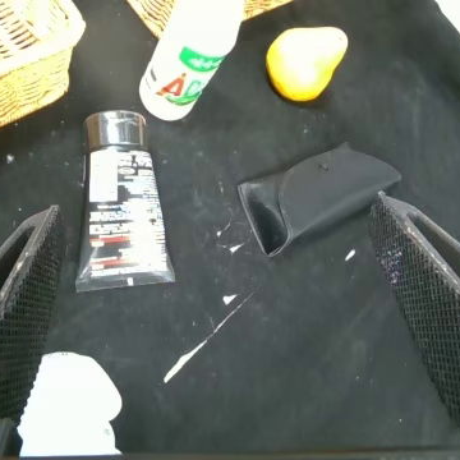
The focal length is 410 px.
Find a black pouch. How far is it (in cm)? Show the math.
Location: (298, 199)
Opposite edges: (305, 160), (336, 223)
Apparent size = sqrt((336 - 305)^2 + (223 - 160)^2) = 70 px
Actual size: about 6.5 cm
Distance = focal length * actual size / apparent size = 410 * 6.5 / 70 = 38.1 cm
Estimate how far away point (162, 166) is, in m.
0.36
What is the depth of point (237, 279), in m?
0.34
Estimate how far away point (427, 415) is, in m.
0.37
